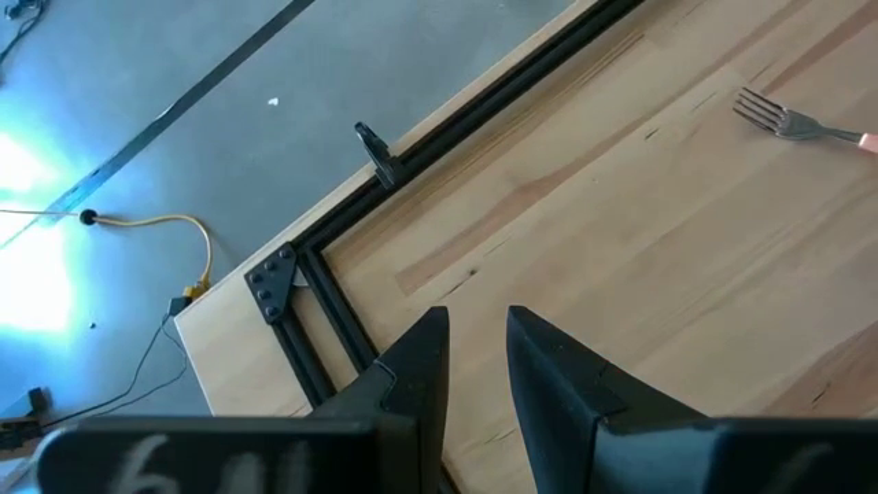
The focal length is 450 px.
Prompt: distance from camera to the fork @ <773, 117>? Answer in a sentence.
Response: The depth is 0.364 metres.

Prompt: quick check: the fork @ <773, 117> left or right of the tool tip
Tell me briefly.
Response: The fork @ <773, 117>? right.

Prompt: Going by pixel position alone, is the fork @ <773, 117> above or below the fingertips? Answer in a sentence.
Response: The fork @ <773, 117> appears above the fingertips in the image.

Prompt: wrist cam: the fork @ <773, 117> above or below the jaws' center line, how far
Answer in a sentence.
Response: Nudge it 0.035 metres up.

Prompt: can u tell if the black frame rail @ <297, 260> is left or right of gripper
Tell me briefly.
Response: From what I can see, left.

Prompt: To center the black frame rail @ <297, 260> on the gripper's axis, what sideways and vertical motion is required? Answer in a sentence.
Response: It's 0.155 metres left and 0.103 metres down in the gripper's frame.

